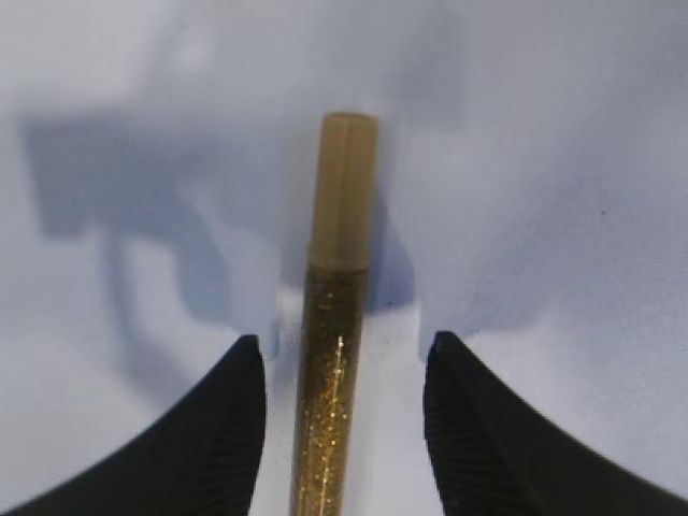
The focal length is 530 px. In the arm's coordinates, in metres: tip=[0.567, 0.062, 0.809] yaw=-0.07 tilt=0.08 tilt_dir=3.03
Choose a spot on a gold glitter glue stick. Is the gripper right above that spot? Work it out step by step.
Gold glitter glue stick: at (328, 399)
Where the gripper would land: (341, 348)
Gap right in the picture ≈ -0.003 m
Gap up in the picture ≈ -0.013 m
Picture right, in the arm's axes = (cos(yaw), sin(yaw)) = (cos(-0.07), sin(-0.07)) = (0.998, -0.070)
Picture up, in the arm's axes = (-sin(yaw), cos(yaw)) = (0.070, 0.998)
Move = gap right × picture right + gap up × picture up = -0.003 × (0.998, -0.070) + (-0.013) × (0.070, 0.998) = (-0.004, -0.013) m
Target = tip + move = (0.567, 0.062) + (-0.004, -0.013) = (0.563, 0.049) m
Distance to move = √((-0.004)² + (-0.013)²) = 0.014 m
Lined up (within 0.02 m)? 0.014 < 0.02, so yes
